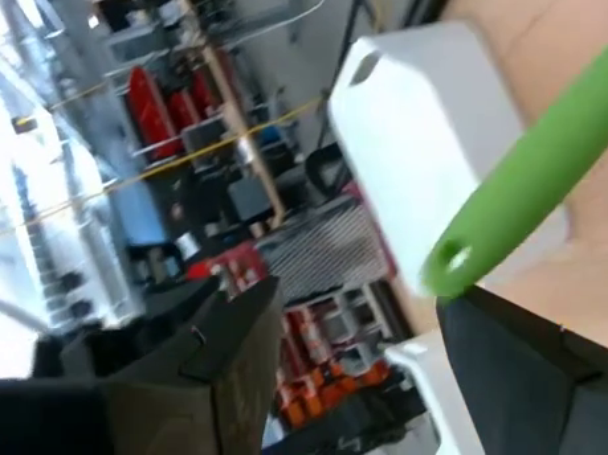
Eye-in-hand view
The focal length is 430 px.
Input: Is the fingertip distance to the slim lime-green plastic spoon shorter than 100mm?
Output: Yes
